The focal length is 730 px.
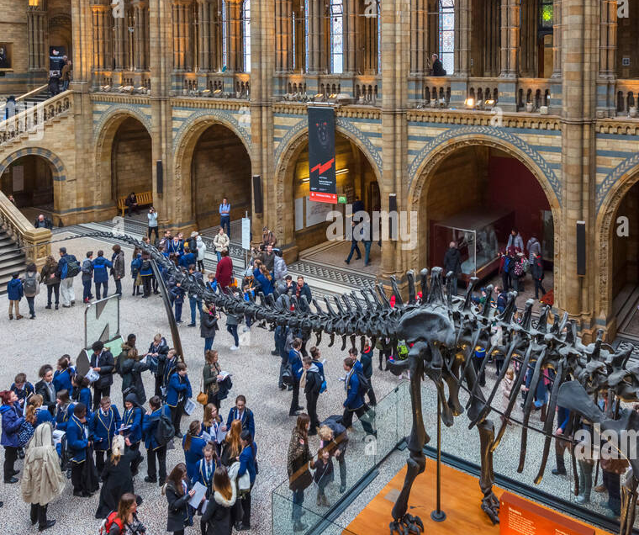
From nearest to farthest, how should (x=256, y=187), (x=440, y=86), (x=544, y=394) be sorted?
(x=544, y=394) < (x=440, y=86) < (x=256, y=187)

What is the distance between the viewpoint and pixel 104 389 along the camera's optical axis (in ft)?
37.9

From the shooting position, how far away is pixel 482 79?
59.9 ft

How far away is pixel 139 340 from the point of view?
16952 millimetres

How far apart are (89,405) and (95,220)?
65.1ft

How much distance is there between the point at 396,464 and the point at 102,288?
12.2 metres

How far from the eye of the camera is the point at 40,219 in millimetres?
22055

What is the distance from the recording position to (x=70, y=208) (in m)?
28.9

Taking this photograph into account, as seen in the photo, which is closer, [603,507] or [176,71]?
[603,507]

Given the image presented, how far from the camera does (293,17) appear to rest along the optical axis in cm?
2357

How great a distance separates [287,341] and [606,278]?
7.66 metres

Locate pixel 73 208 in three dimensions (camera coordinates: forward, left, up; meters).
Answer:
(28.95, 9.47, 2.30)

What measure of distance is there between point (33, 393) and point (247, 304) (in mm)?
3433

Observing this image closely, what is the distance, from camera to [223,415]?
42.6 feet

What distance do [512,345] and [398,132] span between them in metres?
12.7

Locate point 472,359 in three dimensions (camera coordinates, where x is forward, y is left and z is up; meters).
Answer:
(7.94, -1.69, -1.02)

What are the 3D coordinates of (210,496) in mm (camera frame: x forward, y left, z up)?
(8552, 1250, -2657)

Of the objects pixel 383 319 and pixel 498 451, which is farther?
pixel 498 451

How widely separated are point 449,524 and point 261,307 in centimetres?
484

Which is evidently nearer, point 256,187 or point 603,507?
point 603,507

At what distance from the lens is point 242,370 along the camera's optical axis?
15.0 meters

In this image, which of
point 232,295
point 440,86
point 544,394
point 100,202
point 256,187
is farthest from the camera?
point 100,202

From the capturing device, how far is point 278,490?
822cm
